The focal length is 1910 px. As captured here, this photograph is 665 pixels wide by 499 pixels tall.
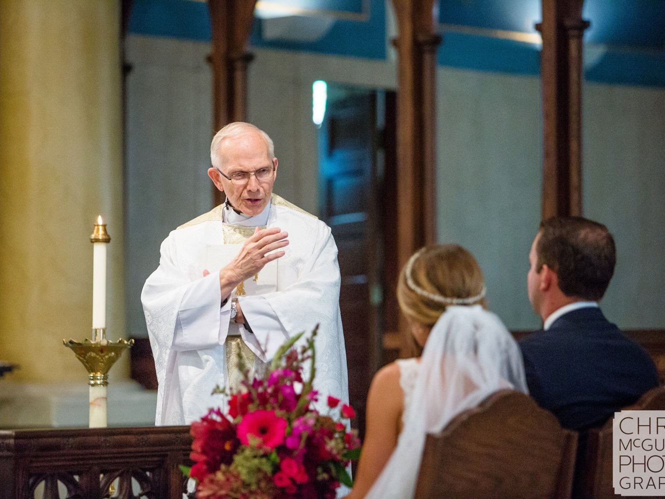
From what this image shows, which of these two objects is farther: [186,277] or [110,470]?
[186,277]

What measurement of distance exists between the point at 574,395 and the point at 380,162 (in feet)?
42.8

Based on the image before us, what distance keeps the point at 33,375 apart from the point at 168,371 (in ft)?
15.9

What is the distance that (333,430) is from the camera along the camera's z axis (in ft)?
12.9

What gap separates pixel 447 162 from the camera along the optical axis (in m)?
17.6

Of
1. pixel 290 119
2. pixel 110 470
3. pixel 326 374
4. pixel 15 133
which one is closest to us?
pixel 110 470

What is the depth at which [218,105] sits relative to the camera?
1282 cm

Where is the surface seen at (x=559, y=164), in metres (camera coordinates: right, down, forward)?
(1.19, -0.44, 10.01)

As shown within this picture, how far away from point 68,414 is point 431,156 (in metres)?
2.63

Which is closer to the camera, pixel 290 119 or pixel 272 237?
pixel 272 237

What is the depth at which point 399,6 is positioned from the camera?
11528 mm

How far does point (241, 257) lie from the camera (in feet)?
18.7

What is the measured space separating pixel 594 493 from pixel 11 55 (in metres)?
8.00

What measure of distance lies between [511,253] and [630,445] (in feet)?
45.9

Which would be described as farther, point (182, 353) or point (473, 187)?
point (473, 187)

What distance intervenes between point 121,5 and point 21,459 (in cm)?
971

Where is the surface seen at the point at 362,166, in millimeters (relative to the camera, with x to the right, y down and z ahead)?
(273, -746, 17160)

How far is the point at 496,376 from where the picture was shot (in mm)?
3798

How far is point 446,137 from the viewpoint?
1766 cm

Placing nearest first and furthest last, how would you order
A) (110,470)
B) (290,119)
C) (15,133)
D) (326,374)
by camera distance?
(110,470) < (326,374) < (15,133) < (290,119)

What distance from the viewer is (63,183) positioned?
10932mm

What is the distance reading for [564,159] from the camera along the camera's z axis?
32.9ft

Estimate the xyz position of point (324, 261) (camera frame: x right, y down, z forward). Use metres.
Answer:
(-0.03, 0.04, 6.35)
